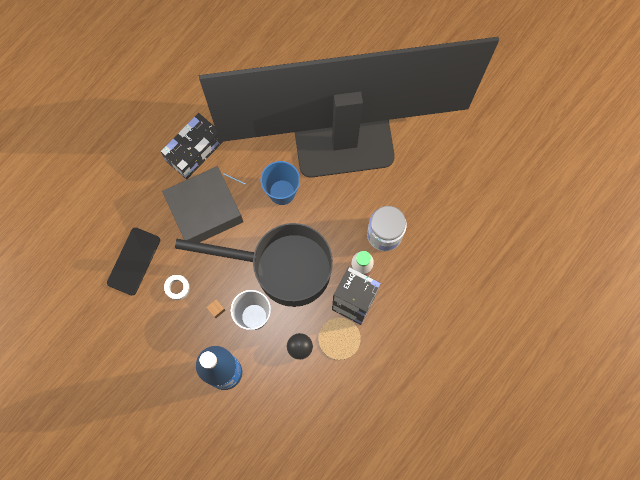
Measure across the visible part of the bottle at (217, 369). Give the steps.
Actual span ≈ 7.1 cm
Endpoints: (205, 381), (232, 355)
Span in the image = √((232 − 205)² + (381 − 355)²) = 37 px
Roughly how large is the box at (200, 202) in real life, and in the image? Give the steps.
Actual span ≈ 13.7 cm
Endpoints: (190, 178), (215, 234)
Span in the image = √((215 − 190)² + (234 − 178)²) = 61 px
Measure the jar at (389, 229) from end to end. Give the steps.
Actual span ≈ 7.9 cm
Endpoints: (369, 221), (403, 235)
Span in the image = √((403 − 369)² + (235 − 221)²) = 37 px
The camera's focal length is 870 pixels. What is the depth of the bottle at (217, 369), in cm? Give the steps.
Depth = focal length × actual span ÷ span in the image = 870 × 7.1 ÷ 37 = 166.9 cm
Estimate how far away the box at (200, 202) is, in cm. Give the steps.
Depth = focal length × actual span ÷ span in the image = 870 × 13.7 ÷ 61 = 195.4 cm
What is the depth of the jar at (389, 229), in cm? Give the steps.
Depth = focal length × actual span ÷ span in the image = 870 × 7.9 ÷ 37 = 185.8 cm
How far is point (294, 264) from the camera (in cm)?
195.1
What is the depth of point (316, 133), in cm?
201.4
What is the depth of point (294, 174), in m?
1.93
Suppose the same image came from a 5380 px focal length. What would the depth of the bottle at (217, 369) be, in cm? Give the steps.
Depth = focal length × actual span ÷ span in the image = 5380 × 7.1 ÷ 37 = 1032.4 cm
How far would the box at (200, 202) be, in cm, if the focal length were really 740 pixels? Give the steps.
Depth = focal length × actual span ÷ span in the image = 740 × 13.7 ÷ 61 = 166.2 cm
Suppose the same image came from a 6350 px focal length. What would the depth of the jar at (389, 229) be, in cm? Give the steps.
Depth = focal length × actual span ÷ span in the image = 6350 × 7.9 ÷ 37 = 1355.8 cm
